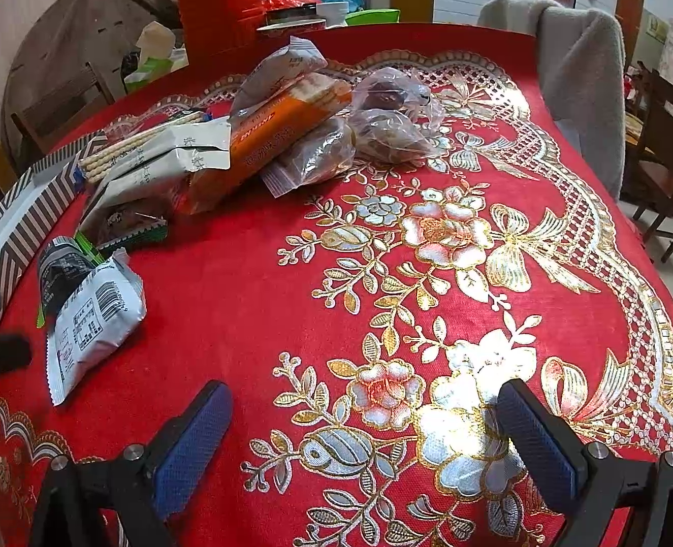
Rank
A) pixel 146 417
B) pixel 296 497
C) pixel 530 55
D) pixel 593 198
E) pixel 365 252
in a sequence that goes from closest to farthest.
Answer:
pixel 296 497 → pixel 146 417 → pixel 365 252 → pixel 593 198 → pixel 530 55

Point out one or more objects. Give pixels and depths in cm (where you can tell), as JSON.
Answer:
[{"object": "black-green packet", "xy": [62, 264]}, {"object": "silver packet", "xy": [94, 320], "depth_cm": 11.9}]

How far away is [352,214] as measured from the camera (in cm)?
17.4

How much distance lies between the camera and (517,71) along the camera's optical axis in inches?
10.82

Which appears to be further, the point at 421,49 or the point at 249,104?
the point at 421,49

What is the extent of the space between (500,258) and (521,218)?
4.3 cm

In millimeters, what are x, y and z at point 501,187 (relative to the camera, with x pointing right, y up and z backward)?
(109, 60, -185)

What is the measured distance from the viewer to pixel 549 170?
0.201 meters

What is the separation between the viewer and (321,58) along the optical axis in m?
0.171

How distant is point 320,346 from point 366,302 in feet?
0.092

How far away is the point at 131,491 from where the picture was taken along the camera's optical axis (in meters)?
0.048

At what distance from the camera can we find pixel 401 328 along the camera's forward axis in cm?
12.7

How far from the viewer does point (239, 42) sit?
329mm

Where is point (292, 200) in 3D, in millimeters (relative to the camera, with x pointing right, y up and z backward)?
(-27, 45, -187)

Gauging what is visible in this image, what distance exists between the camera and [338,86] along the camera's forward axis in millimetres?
154

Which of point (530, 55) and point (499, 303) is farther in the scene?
point (530, 55)

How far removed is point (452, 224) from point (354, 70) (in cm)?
26.3

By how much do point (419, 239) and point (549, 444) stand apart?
116mm
